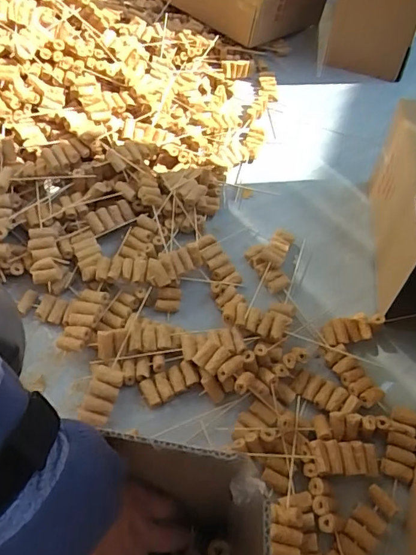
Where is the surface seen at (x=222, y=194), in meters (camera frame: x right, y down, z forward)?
(0.026, -0.151, 0.842)

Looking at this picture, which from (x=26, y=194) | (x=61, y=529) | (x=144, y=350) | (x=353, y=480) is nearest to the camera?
(x=61, y=529)

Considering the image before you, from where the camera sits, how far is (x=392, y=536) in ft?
1.86

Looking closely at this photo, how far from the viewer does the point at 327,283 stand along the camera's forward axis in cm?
77.4

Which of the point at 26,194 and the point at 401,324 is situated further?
the point at 26,194

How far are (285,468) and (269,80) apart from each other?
2.779 ft

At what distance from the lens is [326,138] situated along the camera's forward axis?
0.97 m

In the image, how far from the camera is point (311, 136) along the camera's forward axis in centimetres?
96.9

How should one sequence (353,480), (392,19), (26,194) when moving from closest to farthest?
(353,480) → (26,194) → (392,19)

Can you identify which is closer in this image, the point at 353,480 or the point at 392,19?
the point at 353,480

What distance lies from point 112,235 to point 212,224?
174 mm

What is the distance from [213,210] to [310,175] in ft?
0.77

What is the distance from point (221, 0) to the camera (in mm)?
1118

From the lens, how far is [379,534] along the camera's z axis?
55.8 centimetres

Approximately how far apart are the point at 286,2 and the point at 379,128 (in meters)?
0.42

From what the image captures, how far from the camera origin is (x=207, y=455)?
1.002 feet

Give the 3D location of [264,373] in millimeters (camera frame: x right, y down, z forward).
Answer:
(77, 130, 650)

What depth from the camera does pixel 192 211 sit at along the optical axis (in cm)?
79.8

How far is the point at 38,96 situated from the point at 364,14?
31.25 inches

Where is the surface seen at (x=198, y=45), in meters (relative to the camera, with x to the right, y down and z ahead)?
(-0.023, -0.535, 1.042)

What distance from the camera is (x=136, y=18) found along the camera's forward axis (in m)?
1.02

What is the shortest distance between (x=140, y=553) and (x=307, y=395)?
0.36m
